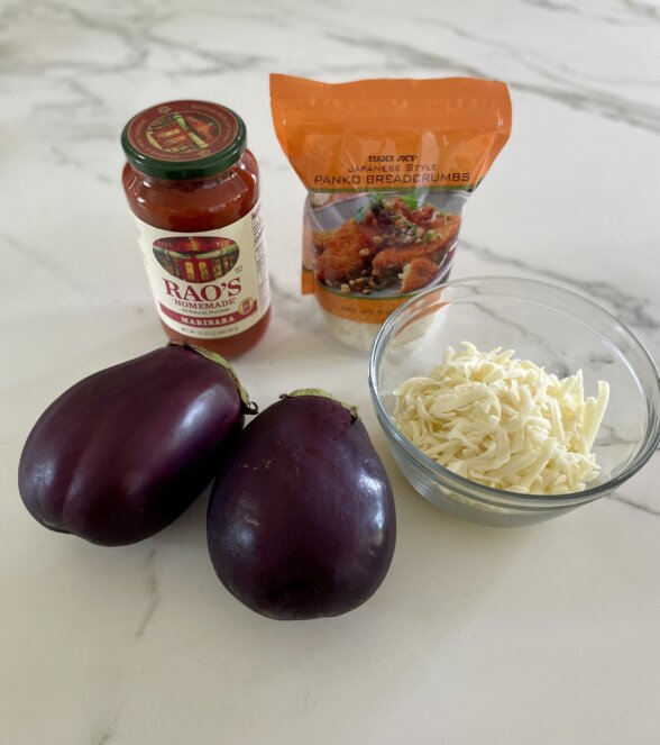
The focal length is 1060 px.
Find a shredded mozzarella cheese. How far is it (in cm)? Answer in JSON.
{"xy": [504, 420], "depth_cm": 68.5}
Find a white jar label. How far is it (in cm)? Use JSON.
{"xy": [208, 276], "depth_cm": 71.6}
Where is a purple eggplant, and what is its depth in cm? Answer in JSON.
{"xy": [130, 446], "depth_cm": 63.0}
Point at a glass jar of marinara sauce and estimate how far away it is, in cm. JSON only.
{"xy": [200, 223], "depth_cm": 68.9}
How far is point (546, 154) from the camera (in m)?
0.972
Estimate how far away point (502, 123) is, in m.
0.720
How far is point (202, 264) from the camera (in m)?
0.708
